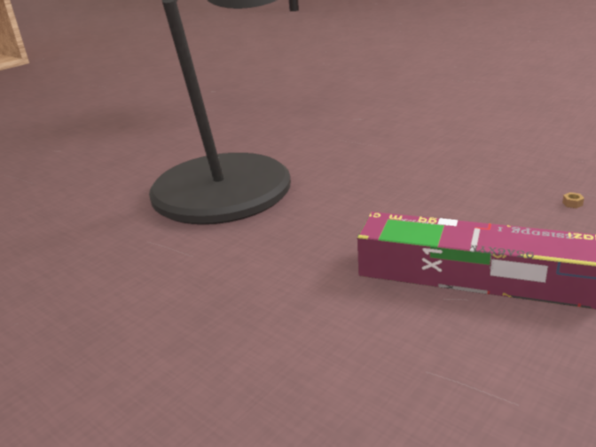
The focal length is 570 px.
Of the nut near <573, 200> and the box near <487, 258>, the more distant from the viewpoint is the nut.
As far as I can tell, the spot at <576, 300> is 42 cm from the camera.
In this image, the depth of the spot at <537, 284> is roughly 42 cm.
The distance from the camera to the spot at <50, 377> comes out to 40 cm.
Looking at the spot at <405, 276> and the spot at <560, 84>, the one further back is the spot at <560, 84>.
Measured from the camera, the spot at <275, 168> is 64 cm away.
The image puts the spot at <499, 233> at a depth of 44 cm.
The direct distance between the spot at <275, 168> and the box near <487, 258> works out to 29 cm.
